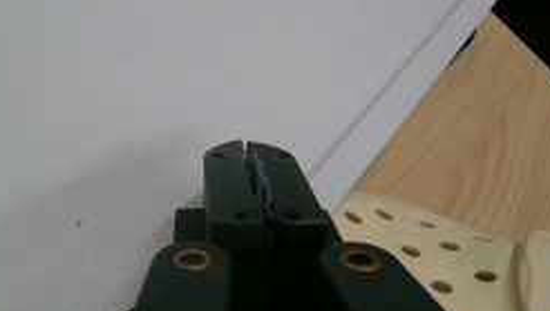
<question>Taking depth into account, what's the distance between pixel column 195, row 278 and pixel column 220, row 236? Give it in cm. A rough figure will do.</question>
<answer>Just about 1cm.</answer>
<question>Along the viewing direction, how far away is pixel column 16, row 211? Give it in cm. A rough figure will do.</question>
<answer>Close to 9cm.</answer>
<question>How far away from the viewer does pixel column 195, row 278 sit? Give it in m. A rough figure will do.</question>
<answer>Around 0.07m.</answer>
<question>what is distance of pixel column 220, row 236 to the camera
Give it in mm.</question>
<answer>That's 77mm.</answer>
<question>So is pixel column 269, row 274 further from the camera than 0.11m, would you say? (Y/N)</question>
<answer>N</answer>
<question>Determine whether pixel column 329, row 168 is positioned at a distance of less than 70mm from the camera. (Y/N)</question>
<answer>N</answer>
